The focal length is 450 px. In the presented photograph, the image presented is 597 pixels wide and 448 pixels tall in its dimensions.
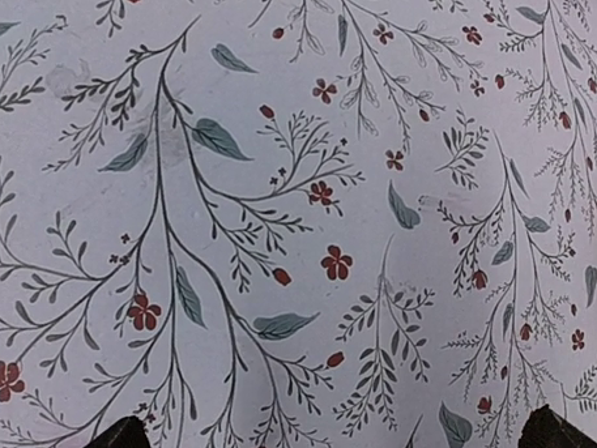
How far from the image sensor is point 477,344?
0.24 meters

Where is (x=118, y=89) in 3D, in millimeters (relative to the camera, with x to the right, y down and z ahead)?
(-89, -65, 199)

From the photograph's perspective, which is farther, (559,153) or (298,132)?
(559,153)

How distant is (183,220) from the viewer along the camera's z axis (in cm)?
20.0

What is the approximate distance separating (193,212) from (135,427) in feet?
0.40

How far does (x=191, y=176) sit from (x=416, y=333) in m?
0.14

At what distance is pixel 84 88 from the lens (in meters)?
0.19

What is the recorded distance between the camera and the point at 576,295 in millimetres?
277

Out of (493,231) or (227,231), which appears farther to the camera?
(493,231)

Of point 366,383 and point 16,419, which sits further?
point 366,383

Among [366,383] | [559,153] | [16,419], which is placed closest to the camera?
[16,419]

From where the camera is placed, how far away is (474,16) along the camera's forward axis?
0.945 ft

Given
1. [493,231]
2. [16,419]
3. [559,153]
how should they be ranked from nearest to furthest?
[16,419]
[493,231]
[559,153]

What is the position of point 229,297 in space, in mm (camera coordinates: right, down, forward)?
(-32, 34, 201)

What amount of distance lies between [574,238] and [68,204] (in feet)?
1.06

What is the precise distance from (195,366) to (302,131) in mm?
127

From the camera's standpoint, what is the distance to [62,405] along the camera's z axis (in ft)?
0.55

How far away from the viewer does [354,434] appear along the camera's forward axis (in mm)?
209

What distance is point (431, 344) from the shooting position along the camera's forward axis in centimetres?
23.1

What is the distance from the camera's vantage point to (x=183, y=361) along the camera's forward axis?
19.0 cm

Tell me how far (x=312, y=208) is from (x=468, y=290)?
0.10 meters

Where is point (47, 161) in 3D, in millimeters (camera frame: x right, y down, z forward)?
(-117, -28, 183)

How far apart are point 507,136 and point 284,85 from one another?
0.16 m
